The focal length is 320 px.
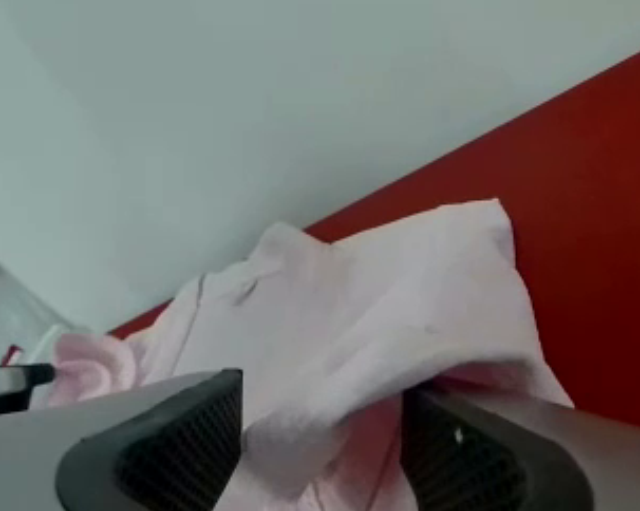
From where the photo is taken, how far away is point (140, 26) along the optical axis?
22.1 centimetres

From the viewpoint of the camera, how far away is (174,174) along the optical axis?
0.331 m

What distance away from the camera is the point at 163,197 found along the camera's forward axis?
35.7 centimetres

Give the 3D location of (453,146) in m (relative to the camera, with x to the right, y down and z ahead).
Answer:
(0.119, -0.095, 0.260)

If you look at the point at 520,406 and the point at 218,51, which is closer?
the point at 520,406

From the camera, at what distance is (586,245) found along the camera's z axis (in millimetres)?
136

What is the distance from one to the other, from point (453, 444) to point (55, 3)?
446 millimetres

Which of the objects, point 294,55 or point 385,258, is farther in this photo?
point 294,55

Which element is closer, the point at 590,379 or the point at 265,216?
the point at 590,379

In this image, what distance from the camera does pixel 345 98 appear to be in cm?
24.9

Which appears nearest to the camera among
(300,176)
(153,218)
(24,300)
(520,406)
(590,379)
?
(520,406)

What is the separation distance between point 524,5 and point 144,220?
470 mm

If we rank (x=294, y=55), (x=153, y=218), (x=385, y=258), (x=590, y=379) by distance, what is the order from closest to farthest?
(x=590, y=379)
(x=385, y=258)
(x=294, y=55)
(x=153, y=218)

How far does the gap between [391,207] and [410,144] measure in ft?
0.201

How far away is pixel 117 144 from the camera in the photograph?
31.4 centimetres

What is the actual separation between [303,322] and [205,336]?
0.150 m

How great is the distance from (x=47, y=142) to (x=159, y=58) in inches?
9.09

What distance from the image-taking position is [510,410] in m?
0.074

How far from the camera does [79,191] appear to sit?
375 millimetres

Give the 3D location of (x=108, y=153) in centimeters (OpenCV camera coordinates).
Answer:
(-25.3, -11.8, 32.4)

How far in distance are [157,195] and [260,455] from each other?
33.5 cm

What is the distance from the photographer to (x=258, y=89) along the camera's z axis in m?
0.253

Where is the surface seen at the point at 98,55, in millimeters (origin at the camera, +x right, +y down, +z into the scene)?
(-225, -197, 242)
